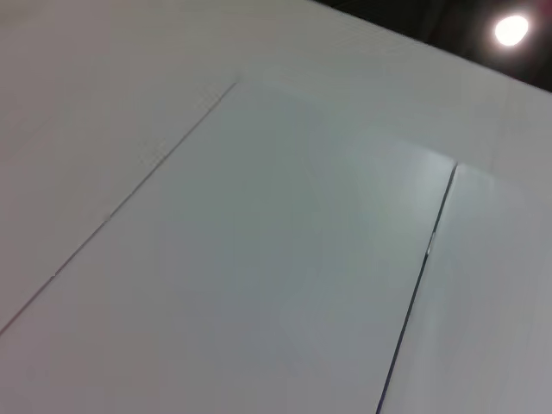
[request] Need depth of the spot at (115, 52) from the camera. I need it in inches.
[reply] 36.6 inches
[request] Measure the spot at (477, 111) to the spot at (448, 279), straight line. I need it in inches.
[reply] 16.1 inches
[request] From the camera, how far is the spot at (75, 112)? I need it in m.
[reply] 0.812 meters
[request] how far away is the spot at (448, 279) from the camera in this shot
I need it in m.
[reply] 0.715 meters
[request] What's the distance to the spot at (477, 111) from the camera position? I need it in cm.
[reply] 98.0 centimeters
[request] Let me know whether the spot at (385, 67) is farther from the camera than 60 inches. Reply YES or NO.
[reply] NO
